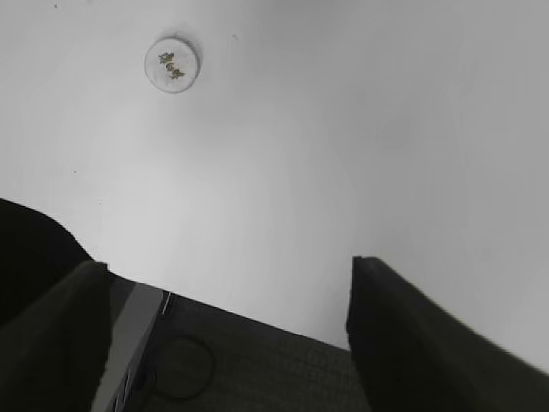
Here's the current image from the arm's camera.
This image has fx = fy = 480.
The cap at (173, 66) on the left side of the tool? Yep.
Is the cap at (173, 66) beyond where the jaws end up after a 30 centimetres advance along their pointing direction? Nope.
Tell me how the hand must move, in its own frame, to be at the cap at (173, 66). Left by 2.9 centimetres, up by 2.9 centimetres, forward by 16.8 centimetres.
